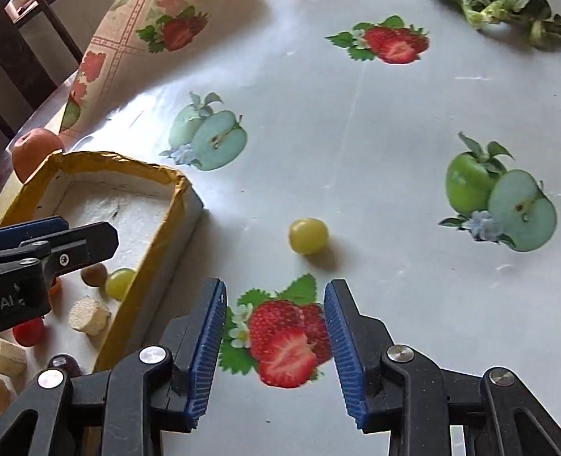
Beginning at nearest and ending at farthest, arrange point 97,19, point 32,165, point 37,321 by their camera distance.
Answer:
point 37,321 < point 32,165 < point 97,19

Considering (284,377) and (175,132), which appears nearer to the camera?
(284,377)

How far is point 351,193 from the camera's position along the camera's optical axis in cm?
24.4

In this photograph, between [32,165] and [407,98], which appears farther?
[32,165]

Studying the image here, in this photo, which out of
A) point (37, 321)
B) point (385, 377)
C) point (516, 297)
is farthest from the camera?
point (37, 321)

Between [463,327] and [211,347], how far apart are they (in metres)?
0.16

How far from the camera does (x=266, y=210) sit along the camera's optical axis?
0.26 metres

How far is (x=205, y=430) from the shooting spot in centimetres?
18.7

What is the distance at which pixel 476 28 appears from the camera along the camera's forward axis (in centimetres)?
26.4

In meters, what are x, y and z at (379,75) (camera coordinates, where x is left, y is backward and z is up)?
(-0.085, -0.269, 0.128)

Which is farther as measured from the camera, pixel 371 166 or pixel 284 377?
pixel 371 166

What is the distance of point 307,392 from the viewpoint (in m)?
0.19

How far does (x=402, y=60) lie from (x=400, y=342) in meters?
0.23

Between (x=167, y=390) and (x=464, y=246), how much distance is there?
199 mm

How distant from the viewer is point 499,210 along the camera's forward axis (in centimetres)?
20.6

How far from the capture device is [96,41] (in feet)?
1.12

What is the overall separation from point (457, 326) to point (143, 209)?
0.842 feet

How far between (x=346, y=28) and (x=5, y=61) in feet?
3.69

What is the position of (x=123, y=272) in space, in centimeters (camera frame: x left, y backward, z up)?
(11.6, -24.0, -3.5)

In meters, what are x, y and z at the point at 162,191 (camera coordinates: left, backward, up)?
(0.099, -0.280, 0.029)

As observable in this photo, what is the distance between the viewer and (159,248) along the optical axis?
8.81 inches

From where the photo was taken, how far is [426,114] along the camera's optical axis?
24.6cm

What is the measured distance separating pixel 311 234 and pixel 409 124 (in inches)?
4.63
